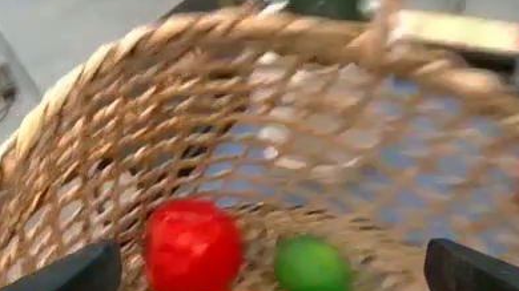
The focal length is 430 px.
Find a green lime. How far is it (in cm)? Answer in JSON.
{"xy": [313, 271], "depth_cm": 30.7}
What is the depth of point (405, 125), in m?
0.249
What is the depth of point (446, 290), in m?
0.098
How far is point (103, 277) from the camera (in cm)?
9.3
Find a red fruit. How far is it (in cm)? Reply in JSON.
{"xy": [194, 242], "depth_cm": 29.0}
